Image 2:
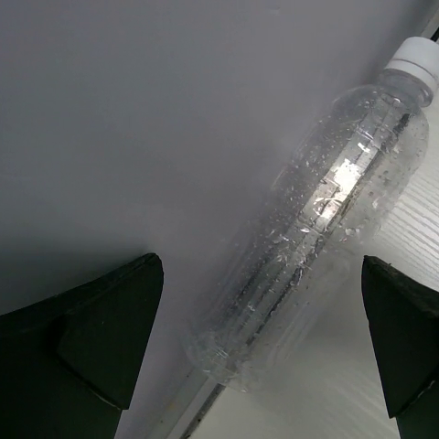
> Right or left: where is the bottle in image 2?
Right.
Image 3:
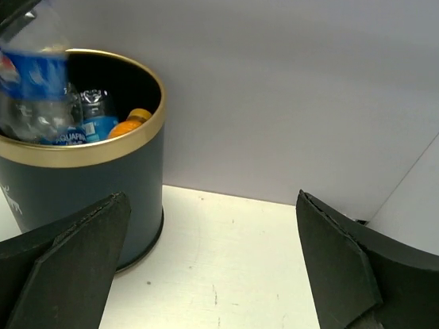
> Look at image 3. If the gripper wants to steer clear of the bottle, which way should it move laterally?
Right.
